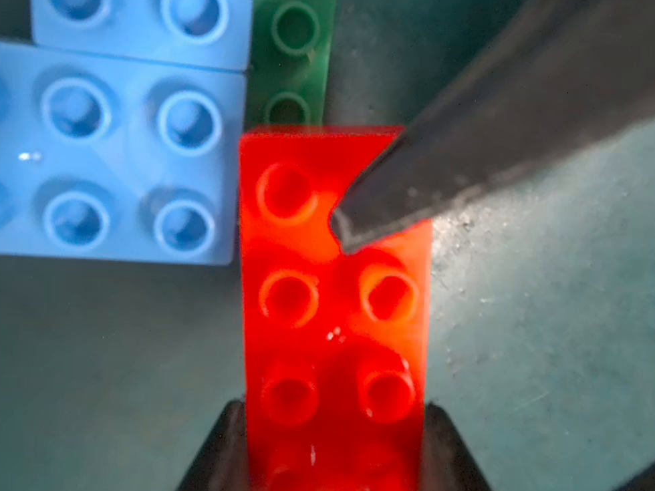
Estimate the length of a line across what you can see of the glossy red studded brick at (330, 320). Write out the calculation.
Actual size ≈ 3.4 cm
Edges: (244, 321), (427, 319)
Size in the image = √((427 − 244)² + (321 − 319)²) = 183 px
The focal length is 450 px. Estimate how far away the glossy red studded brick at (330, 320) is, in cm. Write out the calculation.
Distance from the camera = focal length × actual size ÷ size in the image = 450 × 3.4 ÷ 183 = 8.4 cm
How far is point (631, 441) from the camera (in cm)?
16.2
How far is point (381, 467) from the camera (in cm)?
8.7
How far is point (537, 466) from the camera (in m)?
0.157
